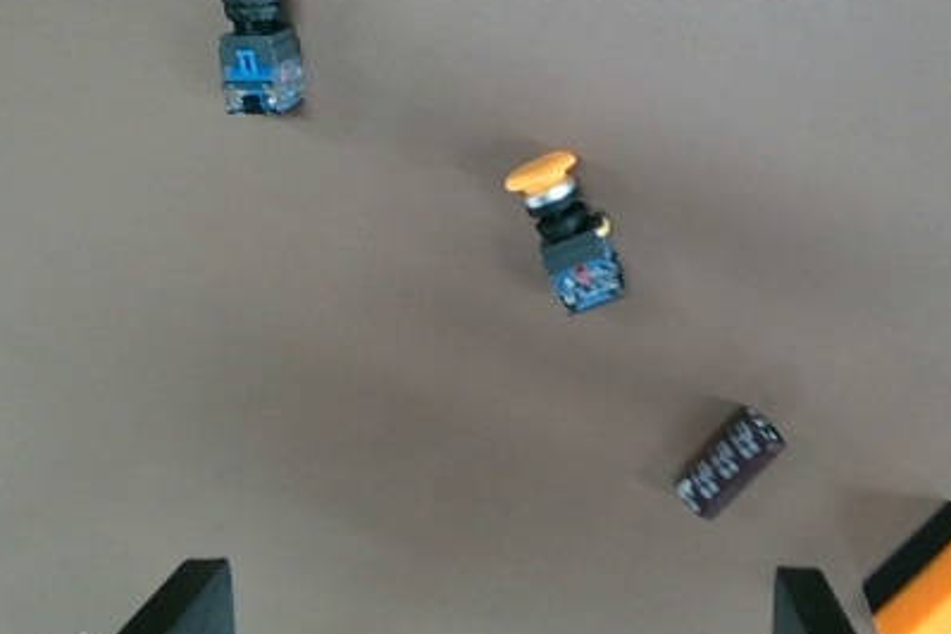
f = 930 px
Prompt: If a loop walks image rows from top to bottom, which of the orange-capped button at (568, 234) or the black block at (728, 463) does it hit first?
Response: the orange-capped button

Prompt: If you pan a magnifier downward starting at the photo's top edge, which of the red-capped button at (253, 36) or the black block at (728, 463) does it pass over first?
Response: the red-capped button

Prompt: From the camera's view, is the claim 'the black block at (728, 463) is not right of the red-capped button at (253, 36)' mistaken?
Response: yes

Prompt: If a robot used the black block at (728, 463)'s position as its estimate of where the orange-capped button at (568, 234) is, which way would that estimate be off in the image, left or right?
Response: right

